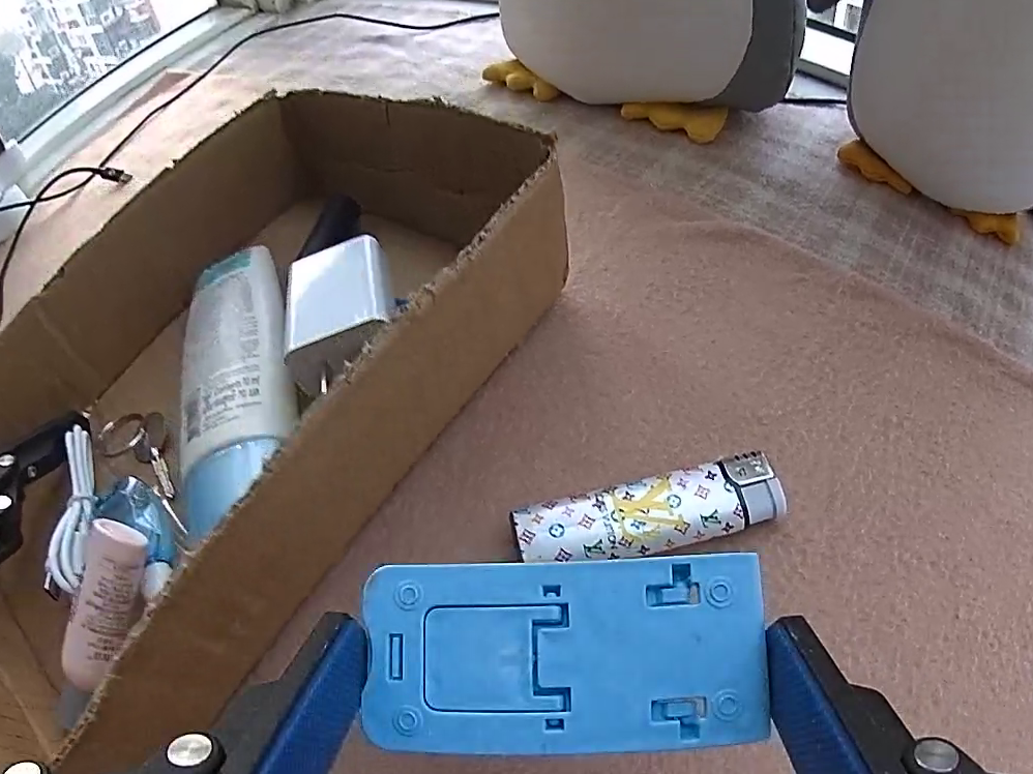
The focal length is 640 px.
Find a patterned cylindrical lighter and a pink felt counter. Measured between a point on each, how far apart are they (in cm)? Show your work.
Patterned cylindrical lighter: at (646, 513), depth: about 18.5 cm
Pink felt counter: at (920, 460), depth: about 19.9 cm
Offset in the image plane: about 10.2 cm
Depth offset = 19.9 - 18.5 = 1.4 cm
Straight-line distance = sqrt(offset in the image plane^2 + depth offset^2) = sqrt(10.2^2 + 1.4^2) = 10.3 cm
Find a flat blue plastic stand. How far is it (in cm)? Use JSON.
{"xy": [565, 654], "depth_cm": 10.9}
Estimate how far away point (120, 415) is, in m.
0.230
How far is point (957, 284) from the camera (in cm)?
24.3
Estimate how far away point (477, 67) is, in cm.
36.2
